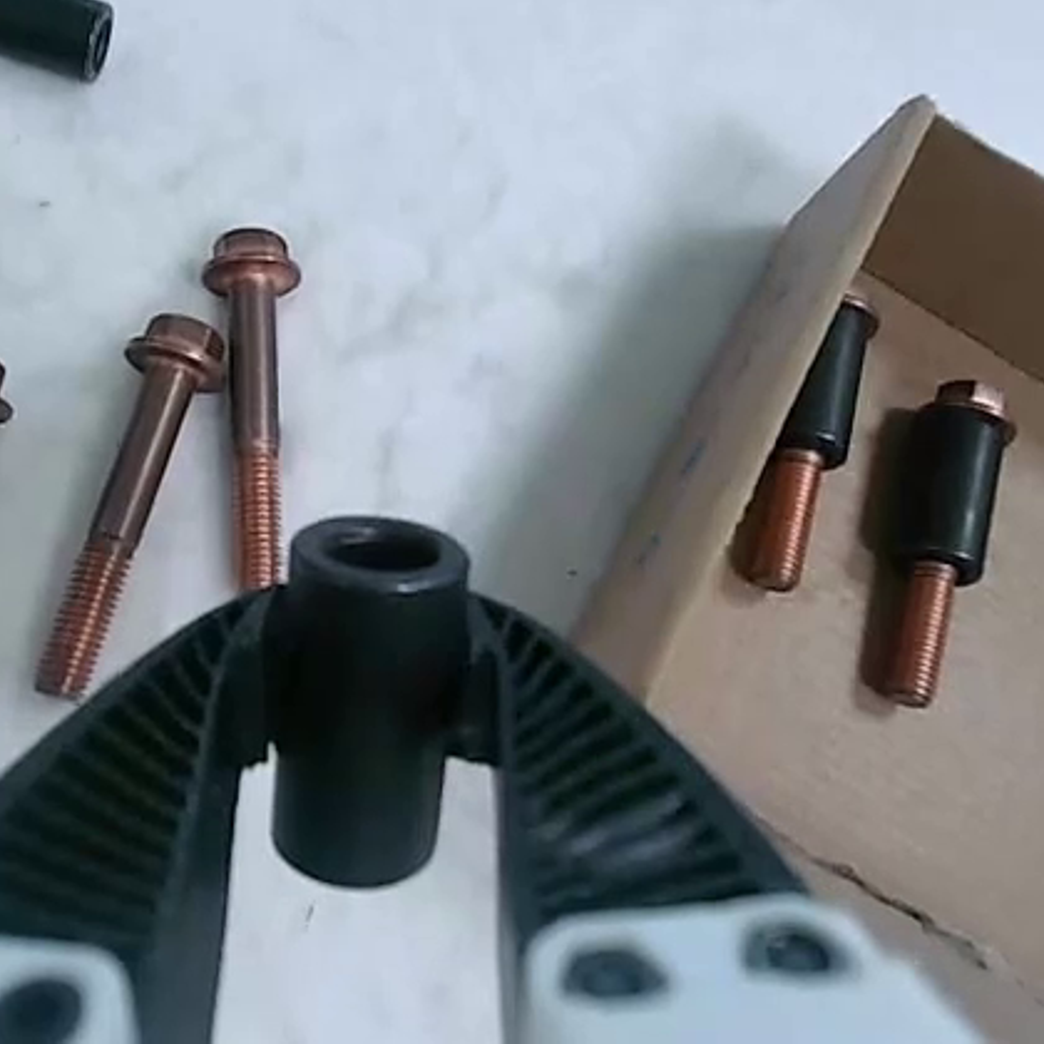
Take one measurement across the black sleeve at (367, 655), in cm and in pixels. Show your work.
Physical size ≈ 4.1 cm
Endpoints: (356, 888), (375, 518)
Size in pixels = sqrt((375 - 356)^2 + (888 - 518)^2) = 370 px
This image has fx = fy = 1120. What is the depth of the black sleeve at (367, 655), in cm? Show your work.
Distance = focal length * physical size / size in pixels = 1120 * 4.1 / 370 = 12.4 cm
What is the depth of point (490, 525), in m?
0.236
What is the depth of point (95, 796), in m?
0.094
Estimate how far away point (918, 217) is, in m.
0.255
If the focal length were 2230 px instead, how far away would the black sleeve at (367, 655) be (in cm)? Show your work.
Distance = focal length * physical size / size in pixels = 2230 * 4.1 / 370 = 24.7 cm
